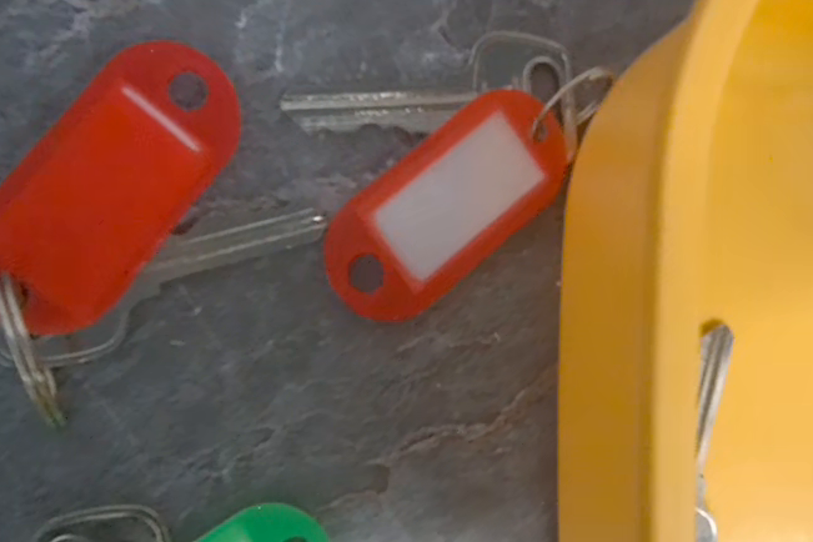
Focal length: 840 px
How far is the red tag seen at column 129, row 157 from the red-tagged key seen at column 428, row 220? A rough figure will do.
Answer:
5 cm
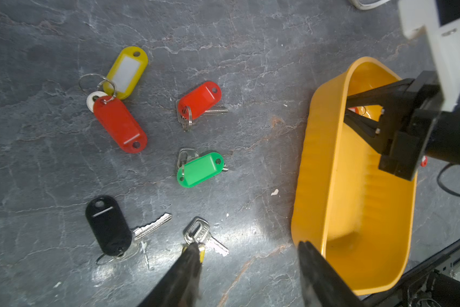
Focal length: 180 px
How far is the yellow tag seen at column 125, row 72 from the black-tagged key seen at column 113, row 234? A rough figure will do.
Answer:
13 cm
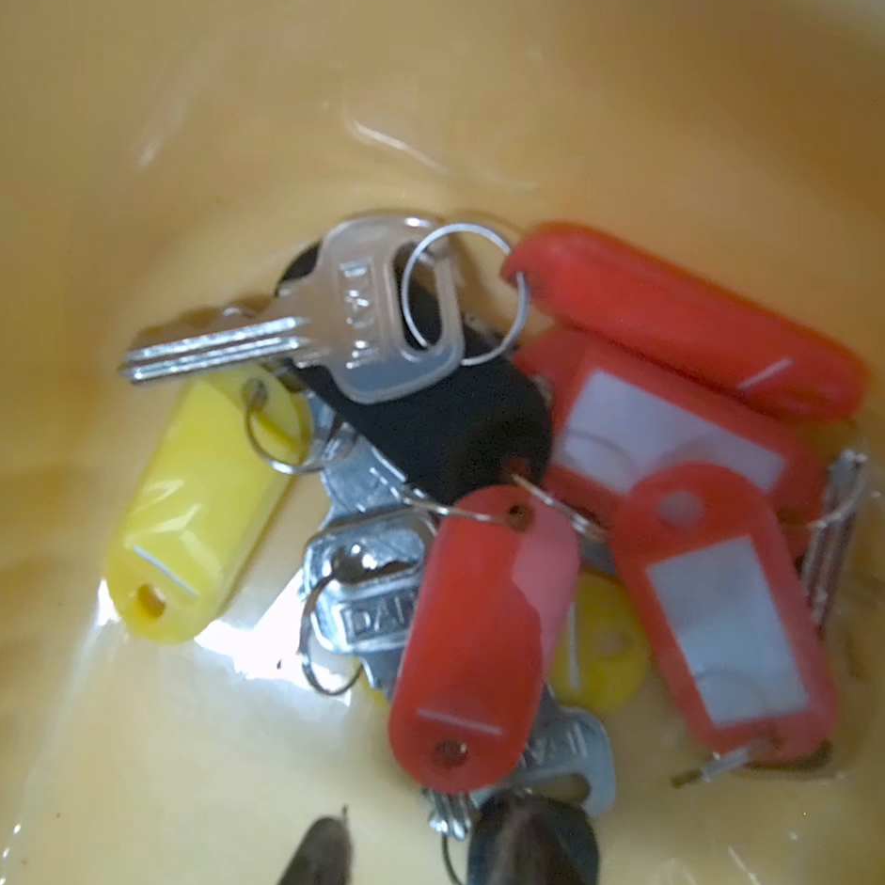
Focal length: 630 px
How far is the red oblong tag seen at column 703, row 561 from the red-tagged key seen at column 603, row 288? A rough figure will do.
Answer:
4 cm
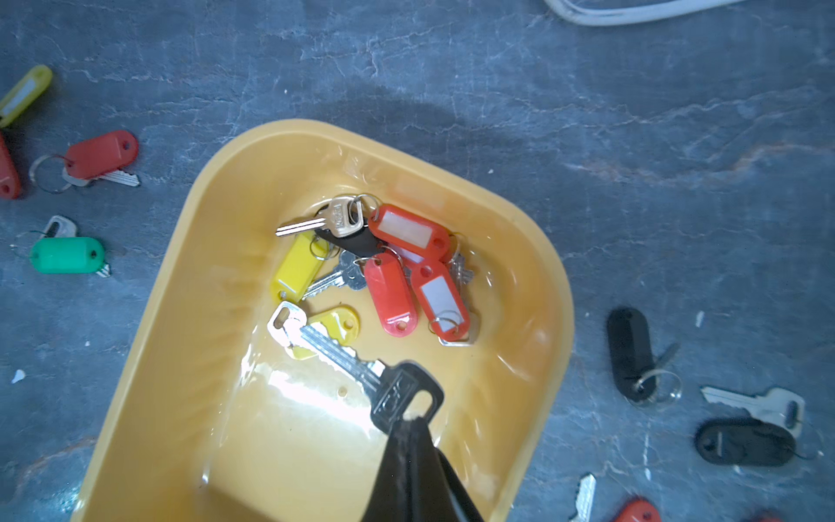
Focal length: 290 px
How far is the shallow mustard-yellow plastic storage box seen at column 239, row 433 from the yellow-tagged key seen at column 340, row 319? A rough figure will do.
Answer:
10 cm
